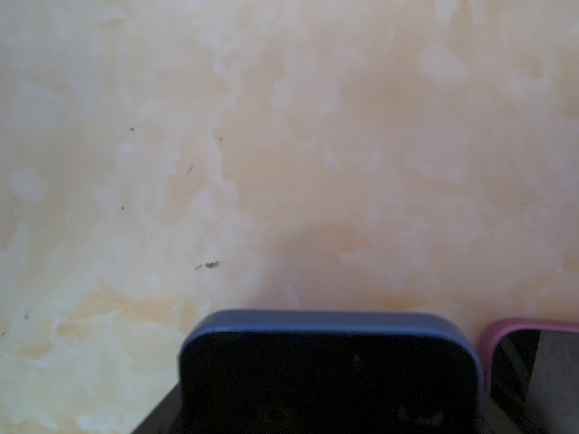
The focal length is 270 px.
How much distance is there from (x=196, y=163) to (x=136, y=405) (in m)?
0.091

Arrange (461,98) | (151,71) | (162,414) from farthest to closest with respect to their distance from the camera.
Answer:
(151,71), (461,98), (162,414)

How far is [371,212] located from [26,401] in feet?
0.505

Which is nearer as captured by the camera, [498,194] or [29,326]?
[498,194]

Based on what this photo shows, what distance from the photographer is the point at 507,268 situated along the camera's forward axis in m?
0.090

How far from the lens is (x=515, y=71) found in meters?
0.091

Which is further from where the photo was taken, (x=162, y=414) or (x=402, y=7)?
(x=402, y=7)

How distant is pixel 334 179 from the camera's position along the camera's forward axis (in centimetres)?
10.3

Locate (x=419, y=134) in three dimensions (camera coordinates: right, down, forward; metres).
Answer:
(0.049, -0.029, 0.097)

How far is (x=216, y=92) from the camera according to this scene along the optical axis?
114 millimetres

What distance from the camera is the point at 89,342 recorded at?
0.120 m

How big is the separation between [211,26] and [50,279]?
117 millimetres

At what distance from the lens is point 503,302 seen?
9.0 centimetres

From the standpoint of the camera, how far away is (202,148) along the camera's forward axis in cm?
11.4

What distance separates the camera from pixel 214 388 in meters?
0.067

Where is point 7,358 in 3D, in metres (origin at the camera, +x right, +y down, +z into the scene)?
(-0.112, 0.053, 0.127)

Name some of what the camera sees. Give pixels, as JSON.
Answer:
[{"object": "blue-cased phone", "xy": [331, 371]}]

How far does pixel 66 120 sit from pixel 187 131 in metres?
0.053
